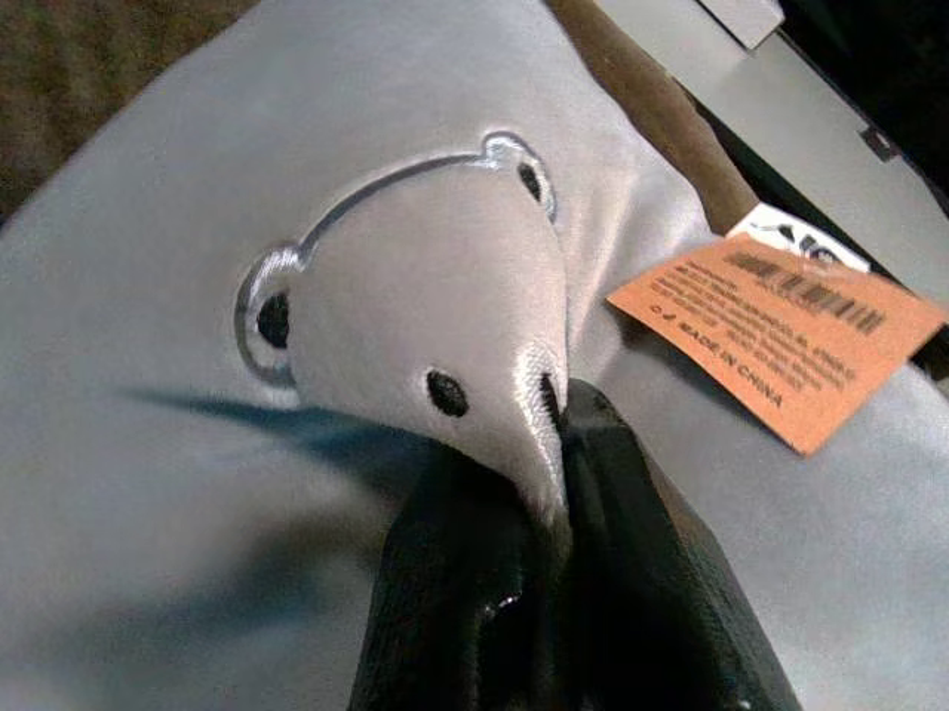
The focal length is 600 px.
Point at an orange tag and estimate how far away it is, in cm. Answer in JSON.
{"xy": [771, 339], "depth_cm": 11.4}
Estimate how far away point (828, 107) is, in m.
0.920
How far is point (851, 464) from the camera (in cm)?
10.4
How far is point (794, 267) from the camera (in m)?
0.129
